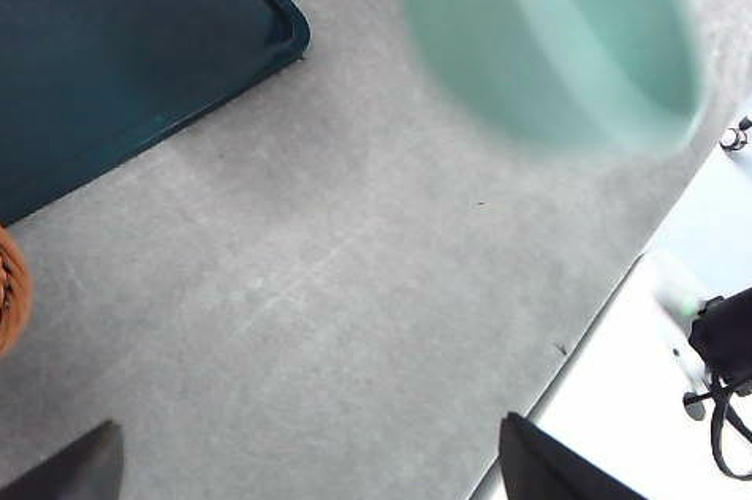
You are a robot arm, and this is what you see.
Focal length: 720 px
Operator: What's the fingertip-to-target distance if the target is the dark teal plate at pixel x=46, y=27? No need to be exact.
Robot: 13 inches
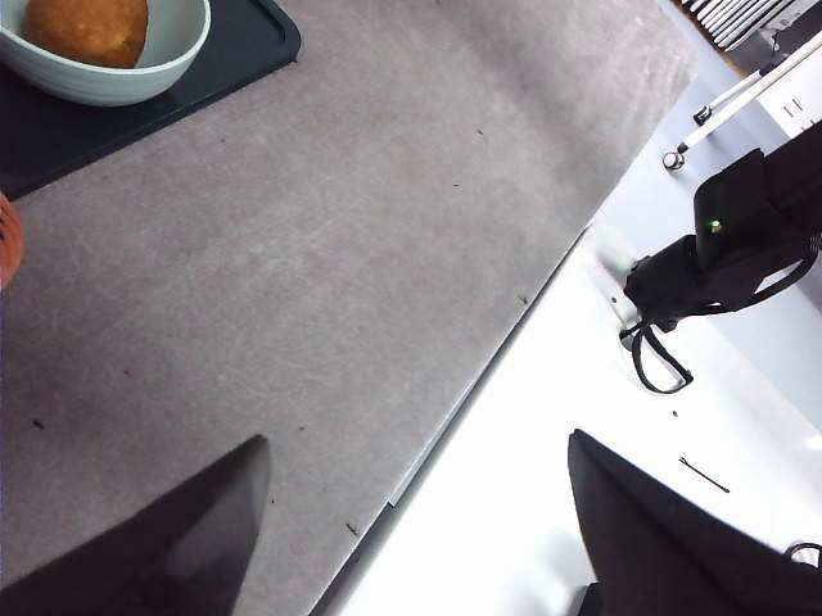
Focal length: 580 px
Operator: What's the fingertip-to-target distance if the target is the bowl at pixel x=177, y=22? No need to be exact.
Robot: 13 inches
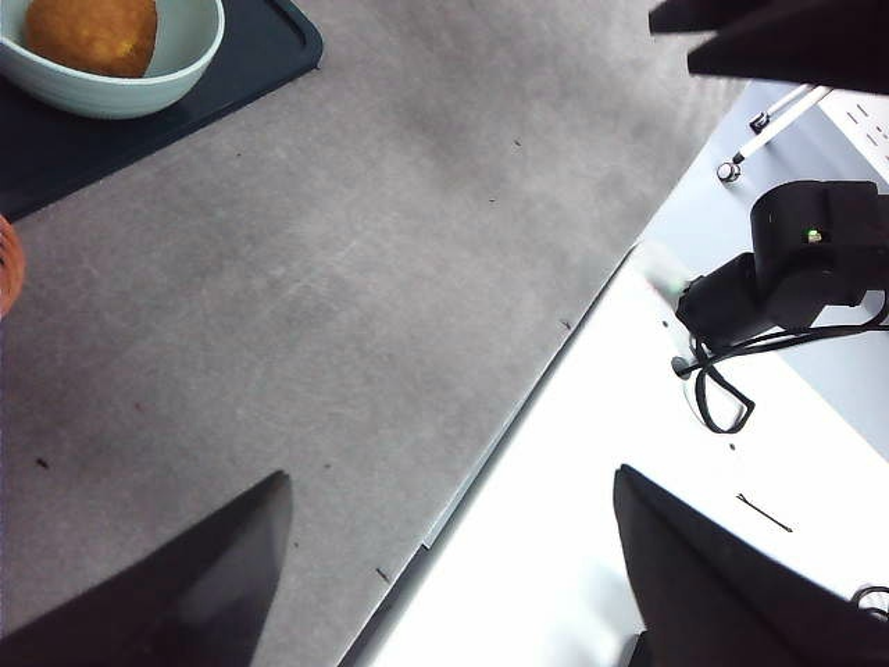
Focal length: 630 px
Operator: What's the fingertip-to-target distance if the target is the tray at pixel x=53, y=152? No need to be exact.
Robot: 12 inches
